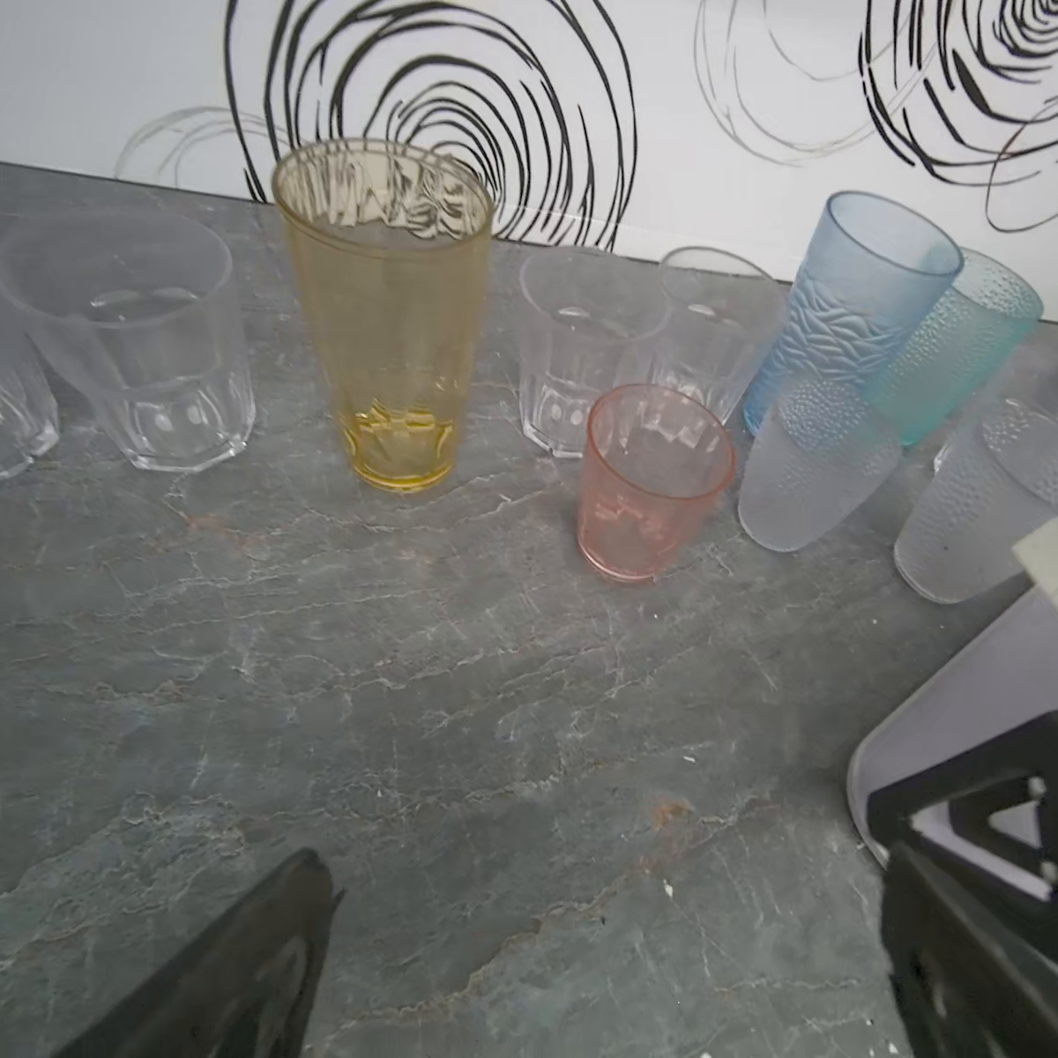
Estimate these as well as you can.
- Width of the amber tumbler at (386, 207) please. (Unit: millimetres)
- about 78 mm
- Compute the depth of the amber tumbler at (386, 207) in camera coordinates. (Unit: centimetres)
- about 26.9 cm
